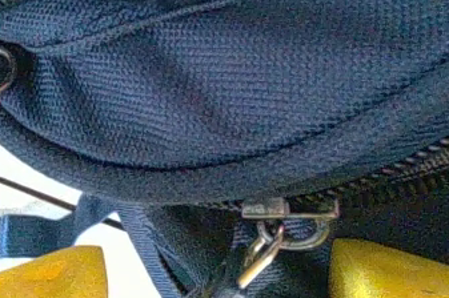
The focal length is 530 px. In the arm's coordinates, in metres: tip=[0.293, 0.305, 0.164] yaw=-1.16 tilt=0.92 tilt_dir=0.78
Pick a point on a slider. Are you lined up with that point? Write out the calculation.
Slider: at (289, 213)
Where the gripper would land if lowered vertically: (215, 271)
Offset right in the picture: about 0.017 m
Offset up in the picture: about 0.009 m
Picture right, in the arm's axes = (cos(yaw), sin(yaw)) = (cos(-1.16), sin(-1.16)) = (0.399, -0.917)
Picture up, in the arm's axes = (-sin(yaw), cos(yaw)) = (0.917, 0.399)
Move = offset right * picture right + offset up * picture up = 0.017 * (0.399, -0.917) + 0.009 * (0.917, 0.399) = (0.015, -0.012) m
New position = tip + move = (0.293, 0.305) + (0.015, -0.012) = (0.308, 0.293) m
Length of the move = sqrt(0.015^2 + (-0.012)^2) = 0.019 m
Lined up (within 0.02 m)? 0.019 < 0.02, so yes
